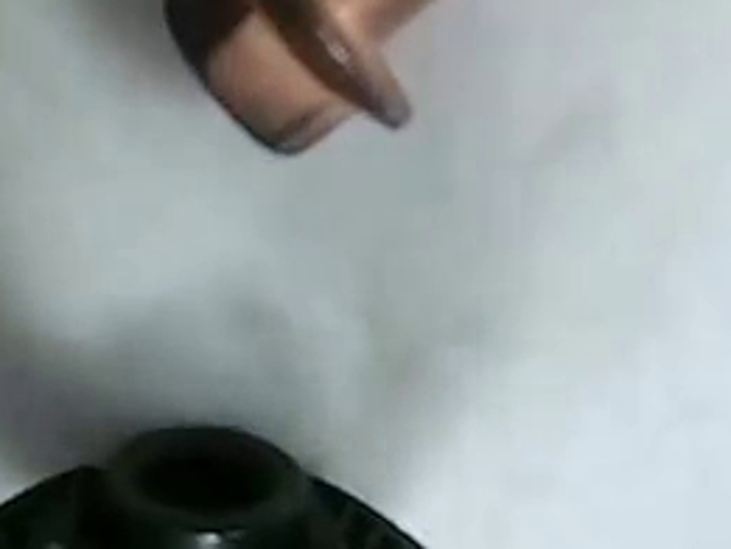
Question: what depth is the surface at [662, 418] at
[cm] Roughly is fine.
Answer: 12

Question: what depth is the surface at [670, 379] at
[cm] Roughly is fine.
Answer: 12

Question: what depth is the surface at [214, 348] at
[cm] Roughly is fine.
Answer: 12

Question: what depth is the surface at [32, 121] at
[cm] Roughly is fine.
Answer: 11

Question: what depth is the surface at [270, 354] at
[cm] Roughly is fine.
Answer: 12

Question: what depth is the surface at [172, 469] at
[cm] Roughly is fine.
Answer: 12

